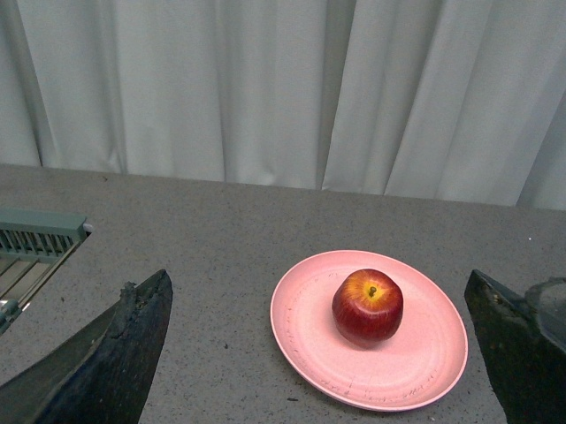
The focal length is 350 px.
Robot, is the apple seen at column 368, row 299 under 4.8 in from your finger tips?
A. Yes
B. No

B

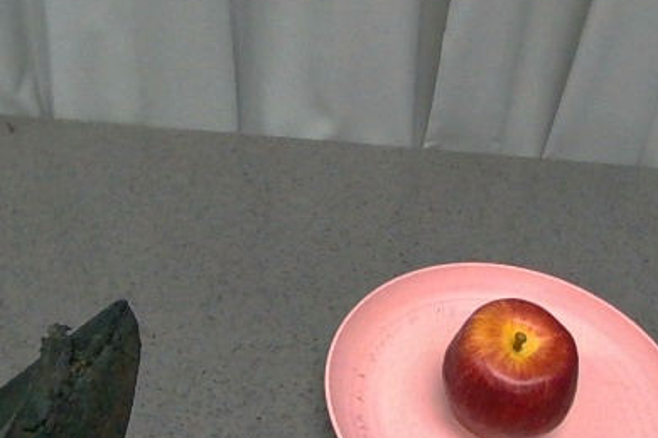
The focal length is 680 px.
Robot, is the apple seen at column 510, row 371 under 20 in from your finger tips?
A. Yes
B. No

A

